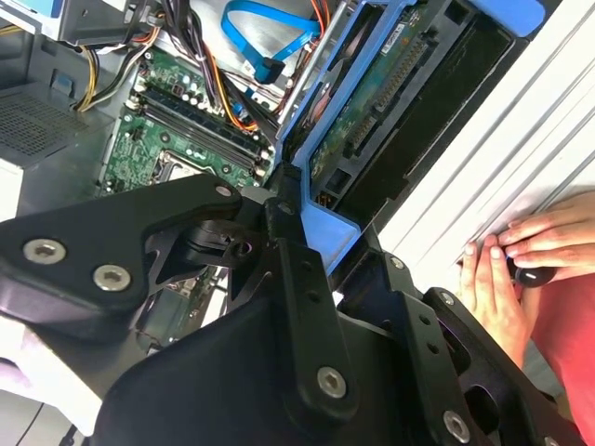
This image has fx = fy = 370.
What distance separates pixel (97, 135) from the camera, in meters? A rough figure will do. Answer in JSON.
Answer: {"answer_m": 0.39}
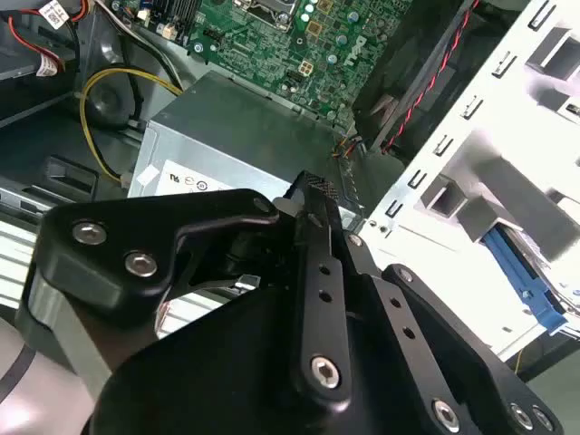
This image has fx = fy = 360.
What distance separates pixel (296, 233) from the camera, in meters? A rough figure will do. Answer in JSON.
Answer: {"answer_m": 0.12}
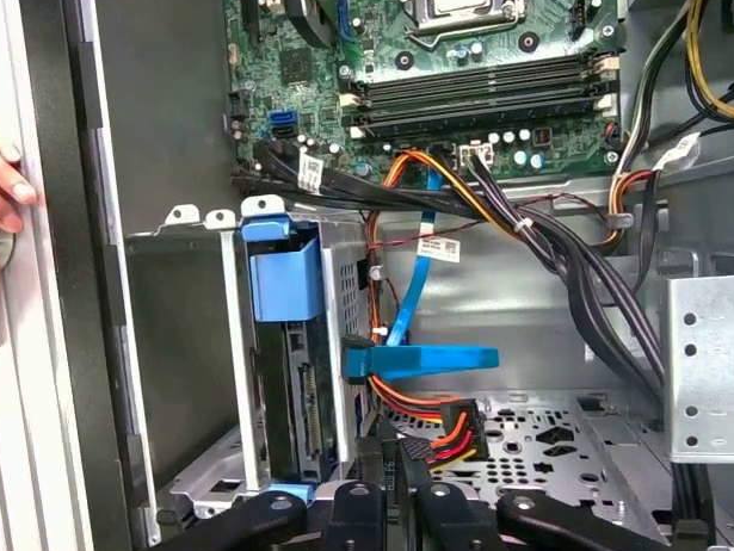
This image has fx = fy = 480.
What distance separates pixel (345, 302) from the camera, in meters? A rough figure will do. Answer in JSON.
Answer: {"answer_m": 0.21}
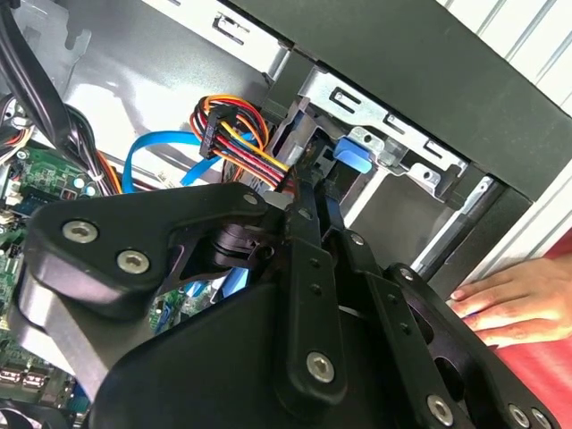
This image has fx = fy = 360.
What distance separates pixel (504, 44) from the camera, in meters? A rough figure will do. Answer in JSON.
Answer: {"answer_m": 0.30}
